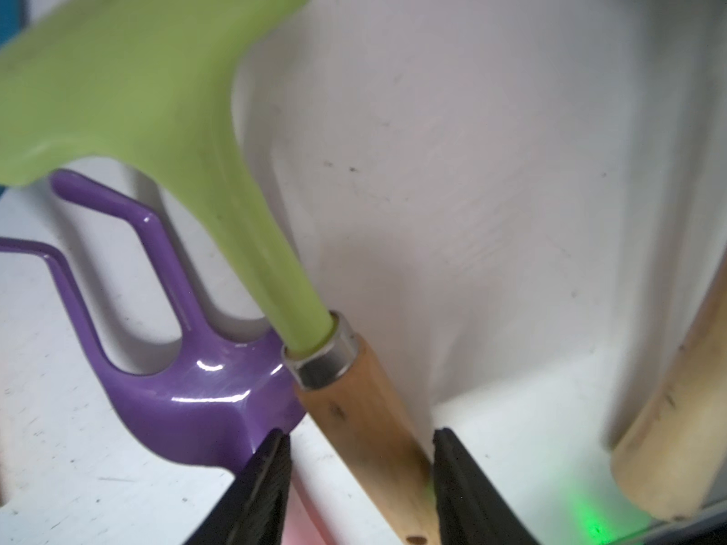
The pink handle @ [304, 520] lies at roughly five inches from the camera.
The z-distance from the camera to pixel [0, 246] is three inches.
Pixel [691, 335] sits three inches from the camera.
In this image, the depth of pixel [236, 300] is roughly four inches.
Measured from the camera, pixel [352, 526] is five inches away.
